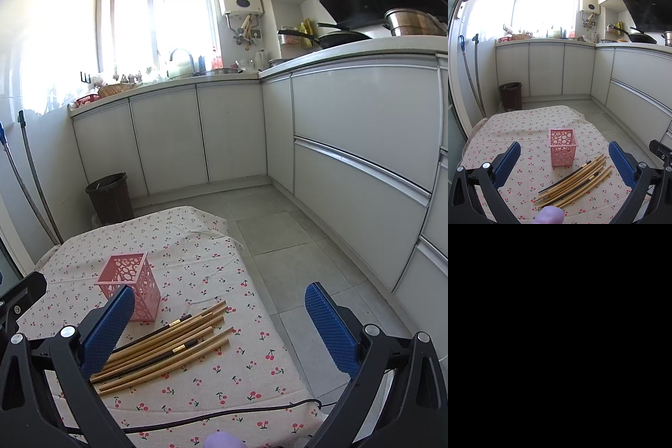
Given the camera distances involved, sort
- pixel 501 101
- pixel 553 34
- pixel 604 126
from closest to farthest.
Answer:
pixel 604 126 → pixel 501 101 → pixel 553 34

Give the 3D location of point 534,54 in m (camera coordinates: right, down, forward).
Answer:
(-0.293, -0.642, 1.073)

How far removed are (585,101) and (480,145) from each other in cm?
132.3

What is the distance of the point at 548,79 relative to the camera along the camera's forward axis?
1.26 metres

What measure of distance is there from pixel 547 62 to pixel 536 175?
1.16 meters

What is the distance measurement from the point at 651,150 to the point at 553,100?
1.34 m

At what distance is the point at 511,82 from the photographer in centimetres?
112.6

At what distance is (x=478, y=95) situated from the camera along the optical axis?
62.3 cm

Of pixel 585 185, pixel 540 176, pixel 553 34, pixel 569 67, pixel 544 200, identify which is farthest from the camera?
pixel 553 34

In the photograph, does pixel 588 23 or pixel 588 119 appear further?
pixel 588 23

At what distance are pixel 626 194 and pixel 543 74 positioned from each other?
50.46 inches

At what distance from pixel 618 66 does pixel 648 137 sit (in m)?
0.66

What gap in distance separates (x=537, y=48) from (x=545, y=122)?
3.099 ft

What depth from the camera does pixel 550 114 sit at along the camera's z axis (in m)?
0.59

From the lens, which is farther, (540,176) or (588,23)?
(588,23)

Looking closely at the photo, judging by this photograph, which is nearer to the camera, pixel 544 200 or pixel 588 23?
pixel 544 200

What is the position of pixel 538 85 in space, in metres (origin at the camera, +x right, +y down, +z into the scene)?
(-0.253, -0.315, 1.271)

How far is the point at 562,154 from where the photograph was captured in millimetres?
290

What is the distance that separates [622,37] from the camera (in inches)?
45.85

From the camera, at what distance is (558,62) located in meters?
1.18

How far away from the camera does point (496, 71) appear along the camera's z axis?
105.2 cm

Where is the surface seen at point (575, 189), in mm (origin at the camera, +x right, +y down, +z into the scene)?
(40, 215, 244)

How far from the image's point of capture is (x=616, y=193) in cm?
21.6
